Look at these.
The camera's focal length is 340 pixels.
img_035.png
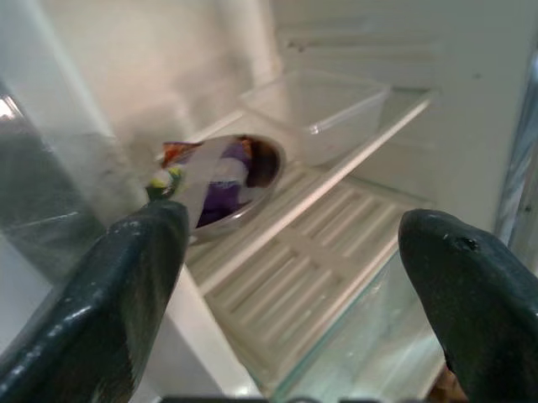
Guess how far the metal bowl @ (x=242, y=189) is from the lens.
0.298 m
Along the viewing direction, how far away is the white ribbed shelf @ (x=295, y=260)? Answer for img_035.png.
0.468 m
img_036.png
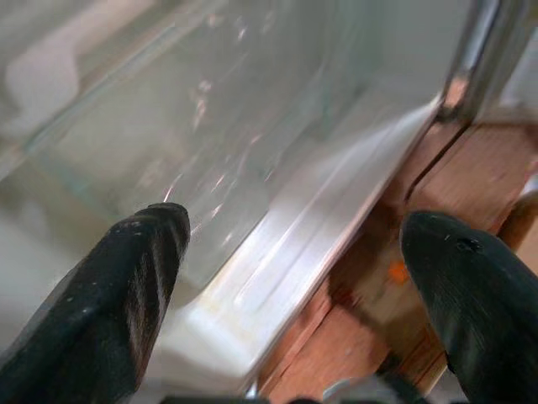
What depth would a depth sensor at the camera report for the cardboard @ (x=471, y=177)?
0.409 m
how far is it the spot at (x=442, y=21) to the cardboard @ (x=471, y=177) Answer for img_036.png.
0.182 m
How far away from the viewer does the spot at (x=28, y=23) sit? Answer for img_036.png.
0.115 m
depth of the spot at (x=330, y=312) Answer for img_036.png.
0.467 m
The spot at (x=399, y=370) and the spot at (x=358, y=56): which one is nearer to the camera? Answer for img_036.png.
the spot at (x=358, y=56)
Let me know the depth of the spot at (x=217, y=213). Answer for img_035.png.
0.277 m
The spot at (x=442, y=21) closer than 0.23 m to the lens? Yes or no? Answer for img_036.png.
no
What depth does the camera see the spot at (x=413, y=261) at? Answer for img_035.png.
0.092 m
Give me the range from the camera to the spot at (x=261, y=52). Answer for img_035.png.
0.548 m
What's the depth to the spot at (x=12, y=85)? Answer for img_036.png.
0.121 m
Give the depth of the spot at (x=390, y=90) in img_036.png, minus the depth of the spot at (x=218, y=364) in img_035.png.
0.251 m
